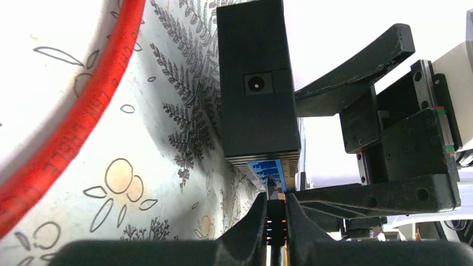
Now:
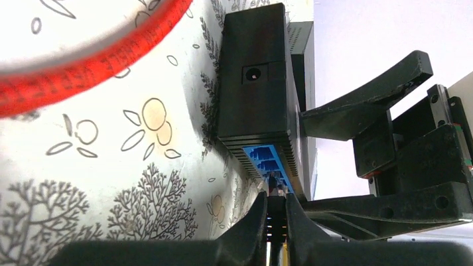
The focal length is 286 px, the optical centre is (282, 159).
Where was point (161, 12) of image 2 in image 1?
[102, 70]
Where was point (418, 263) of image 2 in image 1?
on the gripper
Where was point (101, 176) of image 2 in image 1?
out of view
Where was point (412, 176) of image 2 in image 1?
[396, 154]
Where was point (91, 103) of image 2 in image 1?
[45, 204]
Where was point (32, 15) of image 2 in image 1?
out of view
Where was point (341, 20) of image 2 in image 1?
out of view
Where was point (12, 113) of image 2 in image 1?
out of view
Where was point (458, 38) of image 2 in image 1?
out of view
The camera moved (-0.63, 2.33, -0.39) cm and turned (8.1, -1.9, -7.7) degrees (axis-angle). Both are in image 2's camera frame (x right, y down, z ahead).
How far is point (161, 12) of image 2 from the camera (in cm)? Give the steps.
Match in image 1: (102, 70)
Lens distortion: small
Corrected for the turn = (102, 70) rotated by (-8.1, 1.9, 7.7) degrees = (131, 93)
Disparity in y = 93 - 12 = 81 px
Pixels from centre = 93 - 159 = -66 px
Depth = (focal length * move down - pixels from centre * move ahead) / disparity = (286 * 2.33 - (-66) * (-0.39)) / 81 = (666.38 - 25.74) / 81 = 640.64 / 81 = 7.9 cm
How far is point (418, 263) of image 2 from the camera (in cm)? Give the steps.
Match in image 1: it moves with the camera, so can't triangulate
Depth: about 3.3 cm
